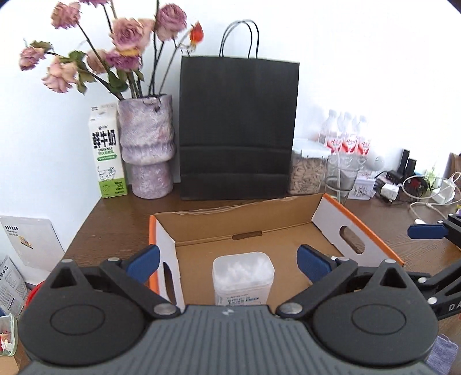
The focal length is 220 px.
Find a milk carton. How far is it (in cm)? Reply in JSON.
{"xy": [107, 153], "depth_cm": 45.3}
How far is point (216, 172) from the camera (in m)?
0.49
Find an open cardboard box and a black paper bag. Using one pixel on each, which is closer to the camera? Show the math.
Open cardboard box: pixel (245, 228), depth: about 39.1 cm
Black paper bag: pixel (238, 127), depth: about 45.0 cm
Compare the depths: 39.1 < 45.0
Closer to the camera: open cardboard box
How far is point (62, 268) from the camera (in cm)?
7.1
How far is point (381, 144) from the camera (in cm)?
62.0
